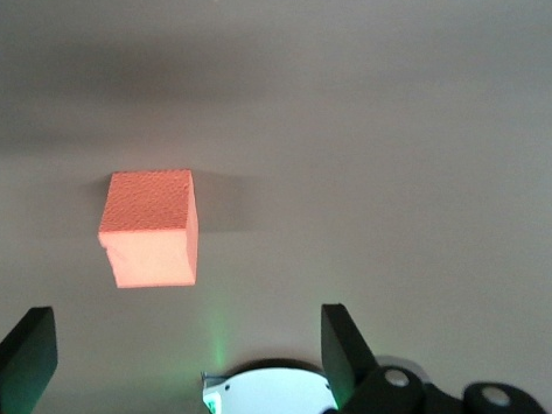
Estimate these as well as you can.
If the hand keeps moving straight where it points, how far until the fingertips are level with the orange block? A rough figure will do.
14 centimeters

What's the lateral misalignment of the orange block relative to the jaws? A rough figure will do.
left: 3 centimeters

